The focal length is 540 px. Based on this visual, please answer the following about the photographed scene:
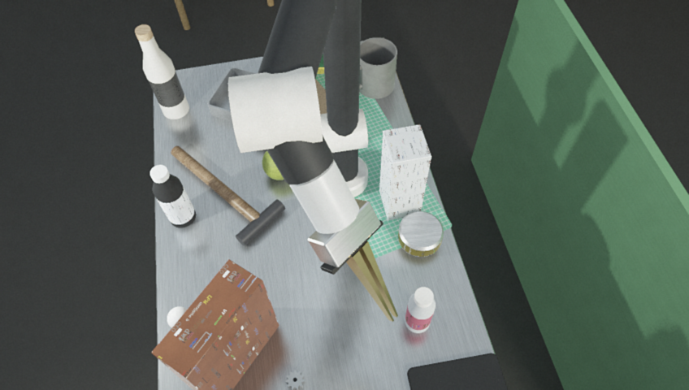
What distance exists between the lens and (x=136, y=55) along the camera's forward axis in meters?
2.262

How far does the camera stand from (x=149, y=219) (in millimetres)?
1838

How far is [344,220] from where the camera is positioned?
0.563m

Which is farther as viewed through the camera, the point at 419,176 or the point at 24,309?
the point at 24,309

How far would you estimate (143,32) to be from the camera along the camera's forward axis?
105.4cm

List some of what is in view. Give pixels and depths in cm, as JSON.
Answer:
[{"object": "can", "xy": [420, 234], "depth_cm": 102.7}, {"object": "box", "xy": [220, 331], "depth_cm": 76.2}, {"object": "bottle", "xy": [172, 197], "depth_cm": 99.7}]

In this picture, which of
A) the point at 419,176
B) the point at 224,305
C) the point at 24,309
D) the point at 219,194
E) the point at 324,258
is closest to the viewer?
the point at 324,258

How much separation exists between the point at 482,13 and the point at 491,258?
1175mm

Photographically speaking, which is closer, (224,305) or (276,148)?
(276,148)

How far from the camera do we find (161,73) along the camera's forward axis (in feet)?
3.677

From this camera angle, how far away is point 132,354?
5.233 ft

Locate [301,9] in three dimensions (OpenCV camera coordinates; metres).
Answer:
(-0.043, -0.182, 0.535)

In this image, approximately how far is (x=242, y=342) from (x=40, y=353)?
1.077 metres

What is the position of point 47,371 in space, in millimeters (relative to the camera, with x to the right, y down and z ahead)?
(-858, 511, 1574)

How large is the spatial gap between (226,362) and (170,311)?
186mm

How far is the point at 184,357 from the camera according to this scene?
0.744m

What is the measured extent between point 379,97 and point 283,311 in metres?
0.545

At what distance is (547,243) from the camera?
1455mm
